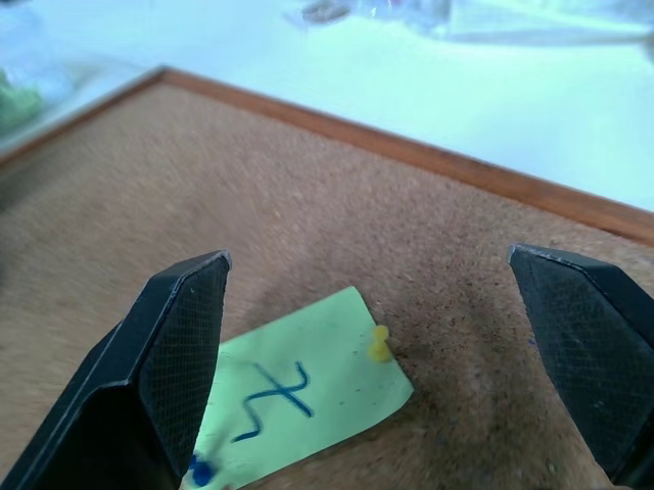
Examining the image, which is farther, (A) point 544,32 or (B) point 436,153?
(A) point 544,32

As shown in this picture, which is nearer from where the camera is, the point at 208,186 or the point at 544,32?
the point at 208,186

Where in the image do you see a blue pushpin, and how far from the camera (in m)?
[201,471], 0.121 m

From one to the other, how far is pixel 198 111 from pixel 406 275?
199 millimetres

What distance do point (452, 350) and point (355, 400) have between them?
38 millimetres

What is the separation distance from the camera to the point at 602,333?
2.72 inches

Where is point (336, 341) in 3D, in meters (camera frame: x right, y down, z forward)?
(0.005, 0.035, 0.147)

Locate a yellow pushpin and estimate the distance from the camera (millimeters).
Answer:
(380,343), 144 millimeters

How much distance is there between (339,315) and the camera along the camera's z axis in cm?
15.4

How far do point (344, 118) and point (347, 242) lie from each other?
10.7cm

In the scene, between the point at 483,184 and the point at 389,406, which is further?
the point at 483,184

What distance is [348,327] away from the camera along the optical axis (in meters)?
0.150

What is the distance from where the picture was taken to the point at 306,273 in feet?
0.563

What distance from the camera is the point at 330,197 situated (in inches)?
8.01

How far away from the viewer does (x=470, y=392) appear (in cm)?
13.0

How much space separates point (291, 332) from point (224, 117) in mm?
178

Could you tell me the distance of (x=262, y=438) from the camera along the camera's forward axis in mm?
127

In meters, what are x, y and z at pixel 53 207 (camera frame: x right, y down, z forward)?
(-0.151, -0.021, 0.223)

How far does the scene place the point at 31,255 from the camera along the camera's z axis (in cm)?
19.8
